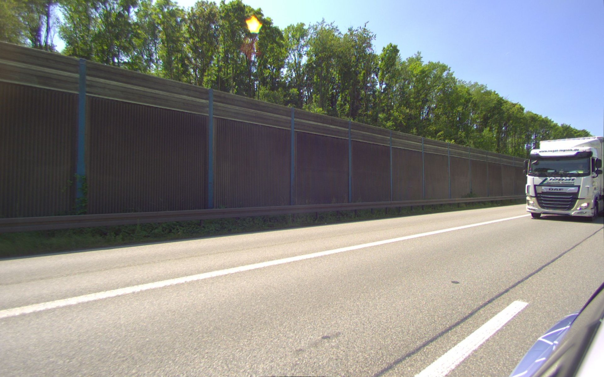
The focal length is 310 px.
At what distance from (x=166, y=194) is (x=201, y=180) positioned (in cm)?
131

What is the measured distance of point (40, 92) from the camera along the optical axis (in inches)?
335

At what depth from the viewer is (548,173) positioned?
1505 cm

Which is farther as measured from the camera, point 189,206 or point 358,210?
point 358,210

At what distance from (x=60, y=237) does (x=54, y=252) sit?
0.99 metres

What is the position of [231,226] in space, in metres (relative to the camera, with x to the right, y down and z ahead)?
(-2.27, 1.38, 10.69)

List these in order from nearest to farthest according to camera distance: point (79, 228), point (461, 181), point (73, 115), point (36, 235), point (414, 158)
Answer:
point (36, 235) → point (79, 228) → point (73, 115) → point (414, 158) → point (461, 181)

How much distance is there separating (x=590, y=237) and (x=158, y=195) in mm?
13680

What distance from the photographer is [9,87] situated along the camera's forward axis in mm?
8091

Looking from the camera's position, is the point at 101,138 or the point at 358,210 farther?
the point at 358,210

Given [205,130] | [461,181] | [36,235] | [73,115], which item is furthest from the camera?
[461,181]

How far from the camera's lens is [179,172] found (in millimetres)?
10867

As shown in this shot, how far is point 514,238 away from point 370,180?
921cm

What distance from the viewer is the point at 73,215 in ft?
29.2

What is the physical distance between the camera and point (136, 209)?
9822 millimetres

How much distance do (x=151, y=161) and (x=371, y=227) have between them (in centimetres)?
792

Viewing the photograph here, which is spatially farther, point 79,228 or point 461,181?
point 461,181

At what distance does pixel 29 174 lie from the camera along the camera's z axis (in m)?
8.32

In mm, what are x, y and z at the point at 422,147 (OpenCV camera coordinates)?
(8765, -2548, 22024)

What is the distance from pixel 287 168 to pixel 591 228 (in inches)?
465

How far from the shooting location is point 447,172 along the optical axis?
79.1 ft

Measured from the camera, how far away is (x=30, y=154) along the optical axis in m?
8.33

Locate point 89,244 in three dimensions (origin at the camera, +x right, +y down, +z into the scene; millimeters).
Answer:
(-5198, 1443, 7789)
